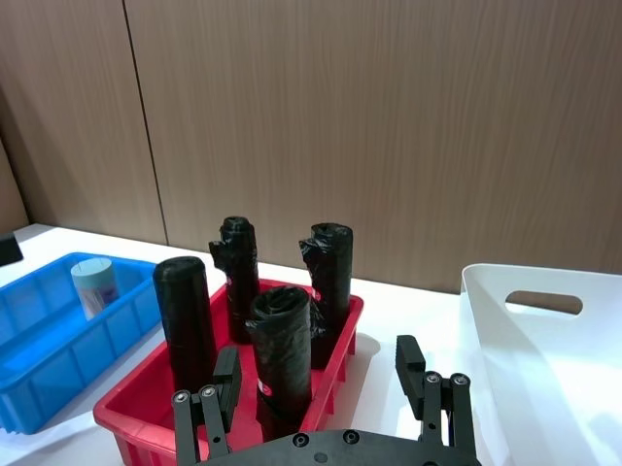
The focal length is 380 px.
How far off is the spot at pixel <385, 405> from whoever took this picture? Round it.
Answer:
40cm
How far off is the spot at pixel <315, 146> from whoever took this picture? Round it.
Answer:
58cm
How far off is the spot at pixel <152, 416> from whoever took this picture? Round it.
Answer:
36cm
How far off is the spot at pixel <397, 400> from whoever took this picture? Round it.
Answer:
40cm
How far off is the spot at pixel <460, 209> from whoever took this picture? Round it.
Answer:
54cm
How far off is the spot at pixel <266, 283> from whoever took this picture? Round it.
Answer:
49cm
